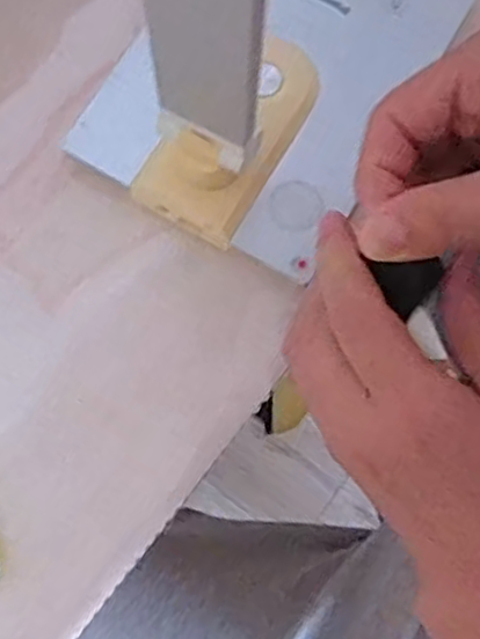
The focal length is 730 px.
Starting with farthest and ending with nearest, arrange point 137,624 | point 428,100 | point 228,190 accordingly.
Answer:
point 137,624 → point 228,190 → point 428,100

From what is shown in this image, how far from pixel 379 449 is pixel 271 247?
4.56 inches

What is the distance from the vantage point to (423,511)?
0.933 ft

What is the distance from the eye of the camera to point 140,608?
1.596ft

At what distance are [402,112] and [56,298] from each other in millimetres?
195

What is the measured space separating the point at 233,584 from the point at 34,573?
216 millimetres

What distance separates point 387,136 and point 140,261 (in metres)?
0.15

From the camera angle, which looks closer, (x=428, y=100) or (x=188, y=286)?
(x=428, y=100)

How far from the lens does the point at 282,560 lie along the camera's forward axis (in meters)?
0.54

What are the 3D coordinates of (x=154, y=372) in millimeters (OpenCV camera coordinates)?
(-43, 26, 364)

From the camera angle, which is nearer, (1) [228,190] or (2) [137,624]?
(1) [228,190]

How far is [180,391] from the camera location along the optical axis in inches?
14.25

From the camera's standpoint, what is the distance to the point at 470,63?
0.829 ft

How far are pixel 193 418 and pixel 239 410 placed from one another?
23 millimetres

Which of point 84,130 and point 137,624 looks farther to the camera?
point 137,624

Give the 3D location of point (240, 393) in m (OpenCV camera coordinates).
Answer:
(0.000, 0.036, 0.360)

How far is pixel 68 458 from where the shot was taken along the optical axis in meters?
0.35

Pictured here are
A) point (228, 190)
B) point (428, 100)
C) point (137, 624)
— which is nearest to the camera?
point (428, 100)

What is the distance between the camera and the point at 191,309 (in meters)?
0.37

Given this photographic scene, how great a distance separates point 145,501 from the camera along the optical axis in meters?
0.35

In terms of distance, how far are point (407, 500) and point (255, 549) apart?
0.940 ft

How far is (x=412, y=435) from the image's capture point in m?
0.28

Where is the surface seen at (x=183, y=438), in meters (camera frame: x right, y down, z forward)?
(-0.028, 0.058, 0.357)
